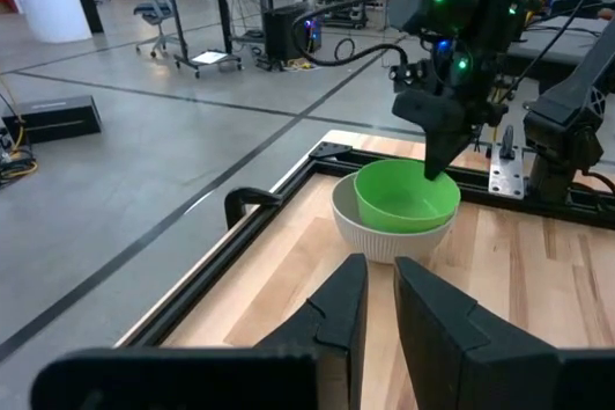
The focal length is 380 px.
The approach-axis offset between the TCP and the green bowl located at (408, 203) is 35.1 cm.
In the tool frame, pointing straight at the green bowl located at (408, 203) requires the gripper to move down.
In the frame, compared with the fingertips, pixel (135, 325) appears lower.
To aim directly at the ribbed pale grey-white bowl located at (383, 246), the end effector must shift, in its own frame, down.
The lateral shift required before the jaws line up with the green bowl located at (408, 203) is 6.7 cm right.
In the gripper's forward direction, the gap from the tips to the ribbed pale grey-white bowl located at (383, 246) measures 26.6 cm.
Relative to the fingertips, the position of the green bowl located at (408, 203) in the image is higher.
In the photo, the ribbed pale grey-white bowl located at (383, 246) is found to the right of the gripper.
